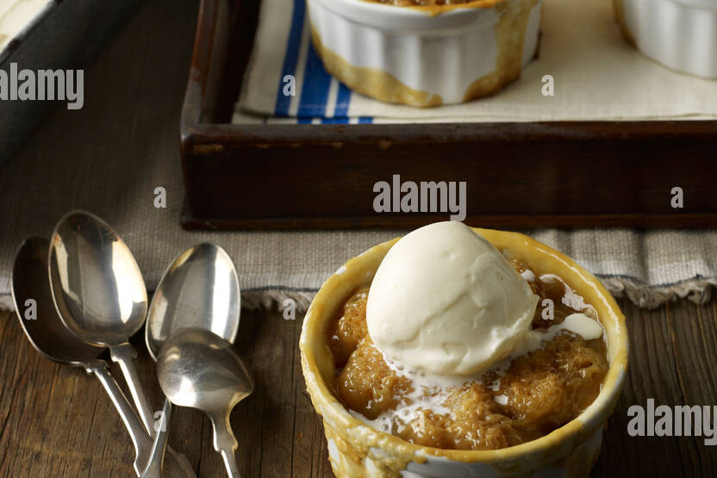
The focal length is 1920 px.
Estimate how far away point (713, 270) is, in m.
0.68
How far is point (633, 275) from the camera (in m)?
0.68
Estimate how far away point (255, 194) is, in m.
0.69
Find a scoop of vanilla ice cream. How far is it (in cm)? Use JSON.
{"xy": [448, 302], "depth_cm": 56.7}
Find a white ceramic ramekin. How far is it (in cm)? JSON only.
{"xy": [458, 474], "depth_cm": 56.0}
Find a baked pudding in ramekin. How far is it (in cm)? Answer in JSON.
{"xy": [495, 395], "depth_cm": 57.6}
